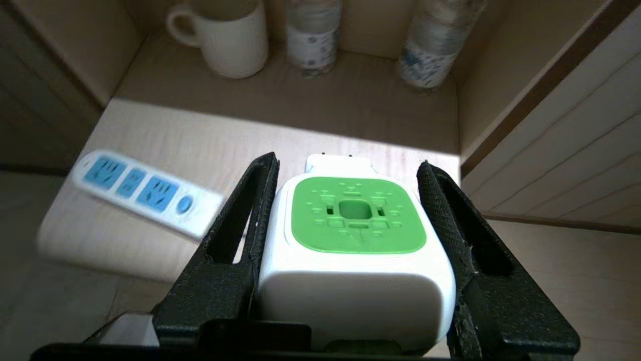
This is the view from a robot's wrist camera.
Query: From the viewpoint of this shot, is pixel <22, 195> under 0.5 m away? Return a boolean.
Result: false
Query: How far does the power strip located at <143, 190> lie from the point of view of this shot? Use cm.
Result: That's 33.4 cm.
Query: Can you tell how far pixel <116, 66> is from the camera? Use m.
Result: About 0.416 m from the camera.
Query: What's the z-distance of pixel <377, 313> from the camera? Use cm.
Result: Its depth is about 6.7 cm.
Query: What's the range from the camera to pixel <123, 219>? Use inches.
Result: About 13.7 in.
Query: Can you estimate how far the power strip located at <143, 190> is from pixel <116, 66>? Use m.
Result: 0.198 m or so.
